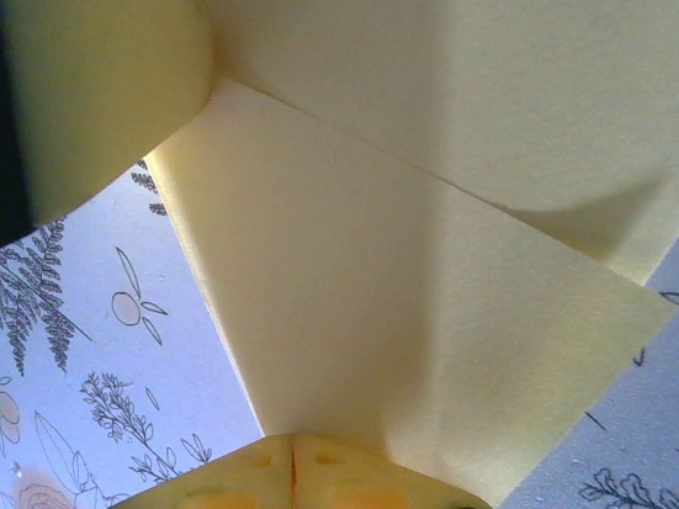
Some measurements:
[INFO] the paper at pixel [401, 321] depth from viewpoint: 0.08 m
